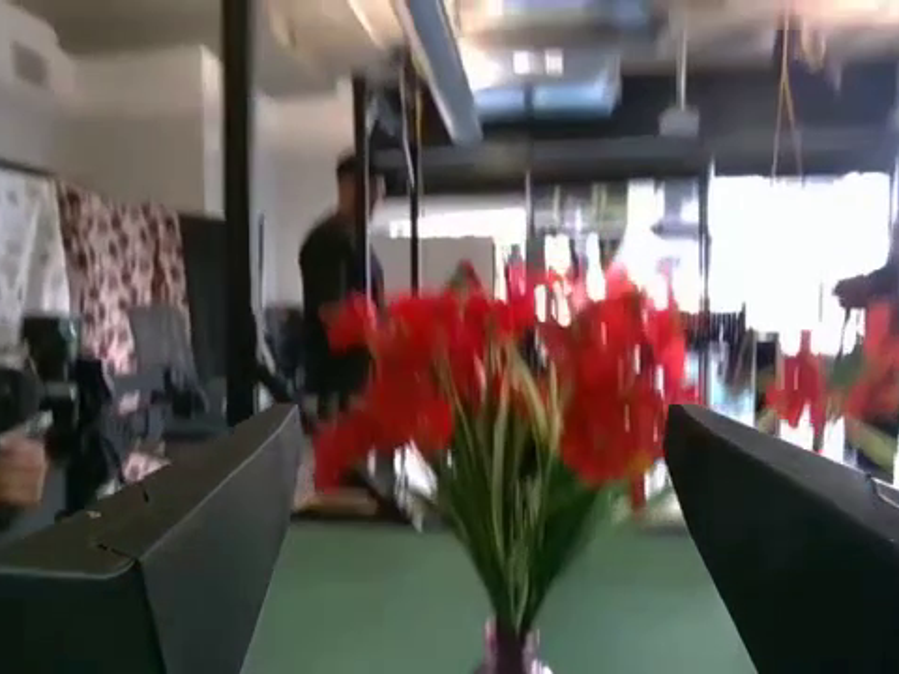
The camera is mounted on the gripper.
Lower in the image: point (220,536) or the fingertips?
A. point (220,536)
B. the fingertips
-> A.
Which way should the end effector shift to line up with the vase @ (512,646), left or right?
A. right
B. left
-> A.
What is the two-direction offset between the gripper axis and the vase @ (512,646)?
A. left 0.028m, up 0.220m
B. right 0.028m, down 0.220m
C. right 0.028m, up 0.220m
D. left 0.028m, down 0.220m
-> B.
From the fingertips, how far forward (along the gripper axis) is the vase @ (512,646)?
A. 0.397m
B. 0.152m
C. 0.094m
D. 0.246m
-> B.
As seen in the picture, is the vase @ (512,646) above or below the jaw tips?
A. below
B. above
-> A.
